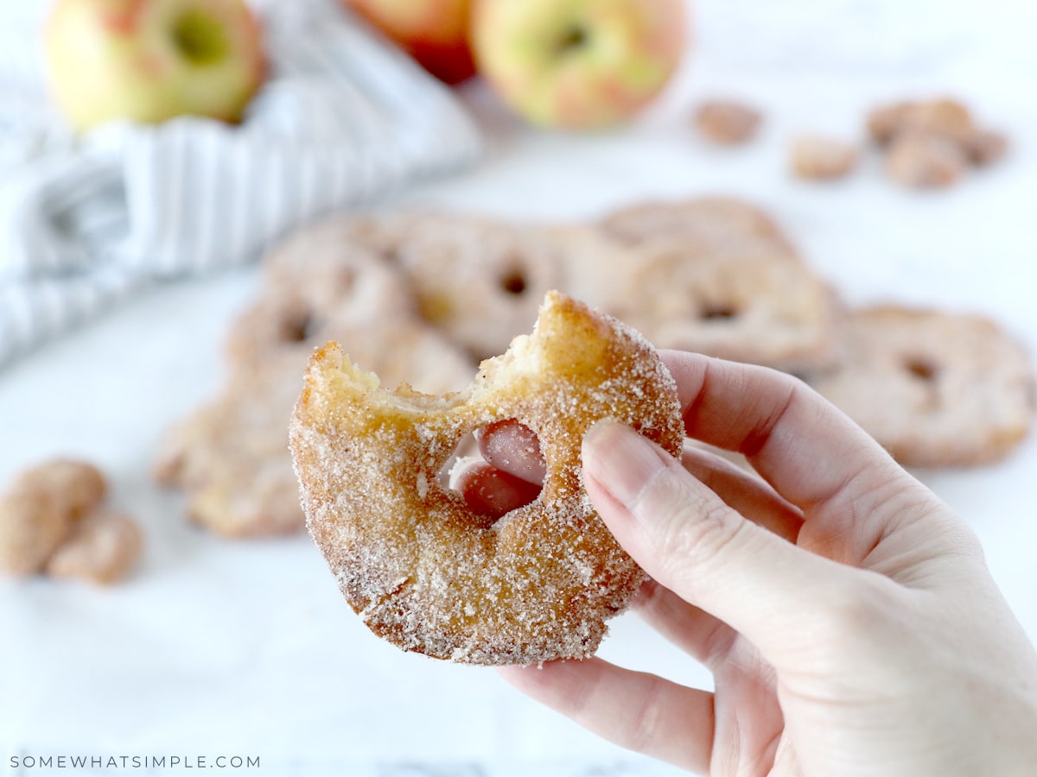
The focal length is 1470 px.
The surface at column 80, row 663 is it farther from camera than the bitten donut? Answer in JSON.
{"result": true}
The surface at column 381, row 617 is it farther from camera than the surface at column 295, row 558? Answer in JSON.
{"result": false}
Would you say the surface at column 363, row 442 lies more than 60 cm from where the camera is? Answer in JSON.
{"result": false}
